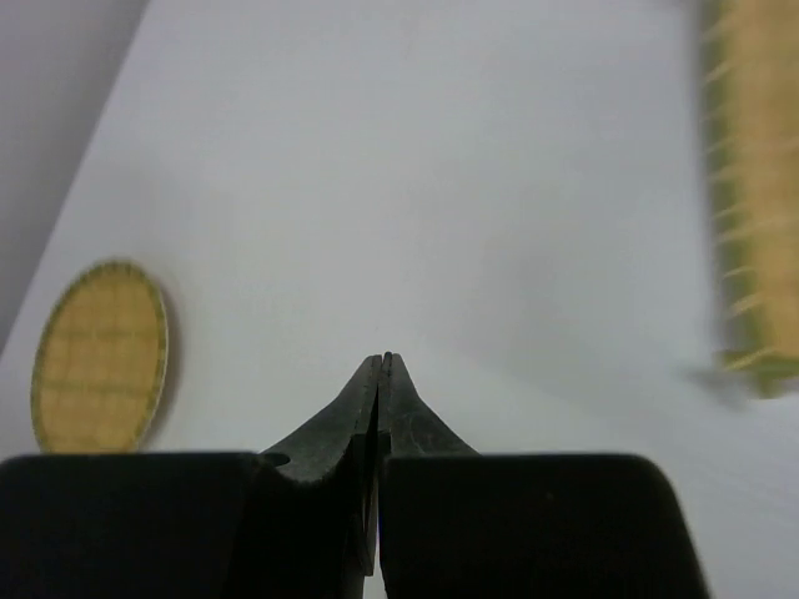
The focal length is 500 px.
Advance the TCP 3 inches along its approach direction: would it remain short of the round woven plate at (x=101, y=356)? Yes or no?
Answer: yes
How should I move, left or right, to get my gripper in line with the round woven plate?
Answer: left
